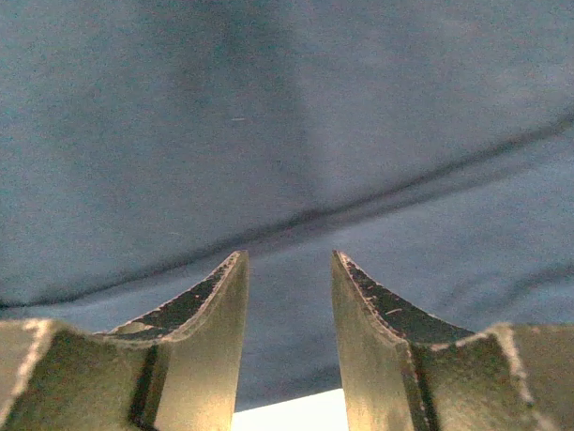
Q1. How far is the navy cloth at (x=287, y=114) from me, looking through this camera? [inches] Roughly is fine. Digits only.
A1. 8

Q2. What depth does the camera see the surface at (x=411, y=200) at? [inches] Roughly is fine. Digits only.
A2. 8

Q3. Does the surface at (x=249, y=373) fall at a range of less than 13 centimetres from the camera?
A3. no

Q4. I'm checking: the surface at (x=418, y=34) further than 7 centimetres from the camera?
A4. yes

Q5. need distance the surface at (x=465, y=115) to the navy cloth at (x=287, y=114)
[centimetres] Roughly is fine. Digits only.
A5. 9

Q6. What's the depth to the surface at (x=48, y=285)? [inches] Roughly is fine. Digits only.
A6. 10

